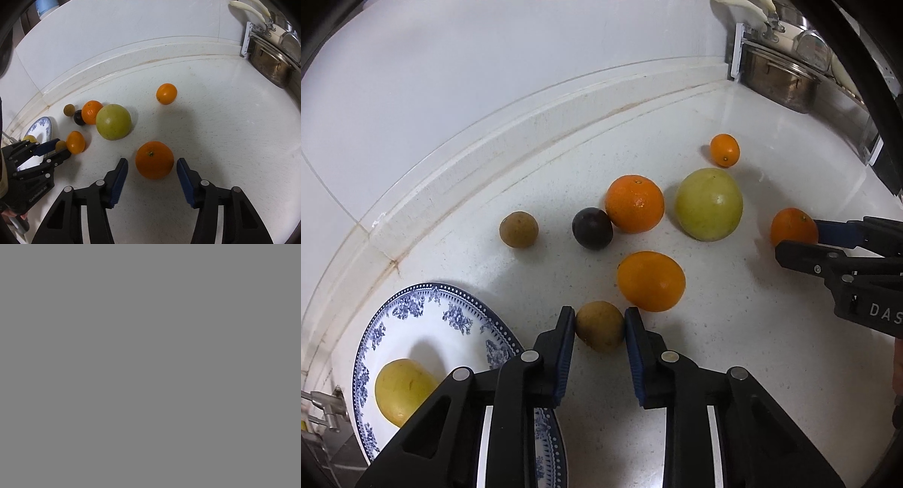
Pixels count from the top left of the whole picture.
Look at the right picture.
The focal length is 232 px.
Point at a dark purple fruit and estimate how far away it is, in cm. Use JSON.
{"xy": [593, 227], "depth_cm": 14.1}
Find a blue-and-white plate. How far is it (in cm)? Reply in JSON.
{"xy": [413, 301], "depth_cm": 13.6}
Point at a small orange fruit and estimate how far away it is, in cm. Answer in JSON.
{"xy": [724, 149], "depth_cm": 17.4}
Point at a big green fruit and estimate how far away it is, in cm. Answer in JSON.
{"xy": [709, 202], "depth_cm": 12.3}
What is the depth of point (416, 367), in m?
0.093
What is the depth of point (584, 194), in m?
0.187
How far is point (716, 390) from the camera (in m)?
0.063
